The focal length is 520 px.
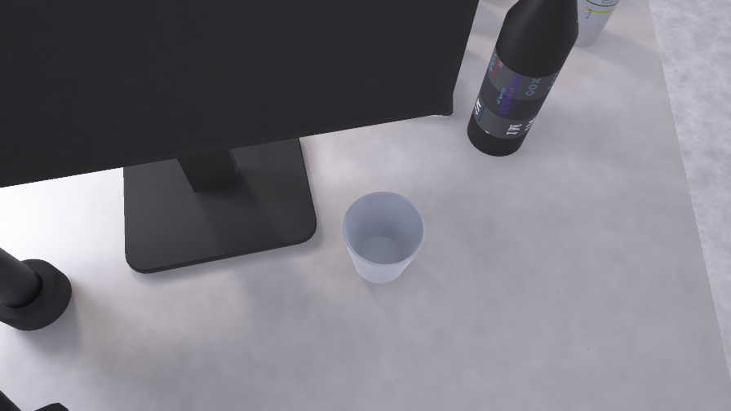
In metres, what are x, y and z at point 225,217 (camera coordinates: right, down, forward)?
(-0.165, 0.014, 0.612)

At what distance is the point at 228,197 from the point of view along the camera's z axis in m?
0.62

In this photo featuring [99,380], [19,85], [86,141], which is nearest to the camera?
[19,85]

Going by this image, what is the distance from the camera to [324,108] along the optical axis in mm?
530

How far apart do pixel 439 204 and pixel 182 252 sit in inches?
12.19

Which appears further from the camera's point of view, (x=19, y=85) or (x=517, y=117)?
(x=517, y=117)

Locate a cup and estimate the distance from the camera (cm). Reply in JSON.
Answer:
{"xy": [383, 235], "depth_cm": 61.1}

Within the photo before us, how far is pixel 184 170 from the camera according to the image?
58.2cm

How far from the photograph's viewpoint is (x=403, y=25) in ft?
1.49

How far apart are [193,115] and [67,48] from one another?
12.2cm

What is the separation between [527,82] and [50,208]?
22.49 inches

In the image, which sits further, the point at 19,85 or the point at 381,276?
the point at 381,276

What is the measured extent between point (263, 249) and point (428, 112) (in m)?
0.25

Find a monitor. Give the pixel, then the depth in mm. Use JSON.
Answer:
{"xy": [212, 103], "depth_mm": 485}

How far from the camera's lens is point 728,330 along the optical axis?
4.517ft

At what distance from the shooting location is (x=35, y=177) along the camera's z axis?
1.700 feet

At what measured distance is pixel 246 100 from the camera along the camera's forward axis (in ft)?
1.61

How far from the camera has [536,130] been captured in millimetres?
702

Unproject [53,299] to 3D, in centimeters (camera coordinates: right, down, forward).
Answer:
(-32.3, 9.7, 53.5)
